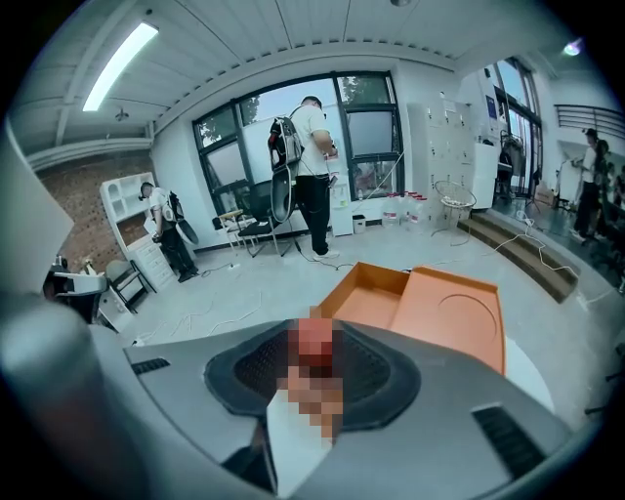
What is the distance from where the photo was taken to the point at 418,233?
1.850 meters

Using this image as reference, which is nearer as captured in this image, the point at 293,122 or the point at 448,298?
the point at 448,298

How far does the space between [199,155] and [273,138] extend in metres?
2.350

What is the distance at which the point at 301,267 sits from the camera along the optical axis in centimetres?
167.9

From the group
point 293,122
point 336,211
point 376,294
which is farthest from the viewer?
point 336,211

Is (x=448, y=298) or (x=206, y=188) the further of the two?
(x=206, y=188)

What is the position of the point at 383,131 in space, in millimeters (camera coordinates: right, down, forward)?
(1143, -1967, 1953)

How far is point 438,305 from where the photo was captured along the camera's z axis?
0.154 m

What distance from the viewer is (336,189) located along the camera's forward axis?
1.887 meters

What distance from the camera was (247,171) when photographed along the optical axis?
2330 millimetres

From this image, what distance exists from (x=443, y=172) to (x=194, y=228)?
441.9 centimetres

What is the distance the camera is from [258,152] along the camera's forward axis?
2215mm

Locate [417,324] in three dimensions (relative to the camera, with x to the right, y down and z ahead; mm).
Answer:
(121, 89, 142)

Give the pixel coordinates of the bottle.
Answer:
[314, 343]

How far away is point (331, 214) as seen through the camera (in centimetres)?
205.2

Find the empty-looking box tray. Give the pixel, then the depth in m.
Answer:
(376, 298), 0.277 m

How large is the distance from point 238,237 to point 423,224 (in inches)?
119.89

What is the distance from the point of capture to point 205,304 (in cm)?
133.7

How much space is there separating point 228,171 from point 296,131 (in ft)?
6.726
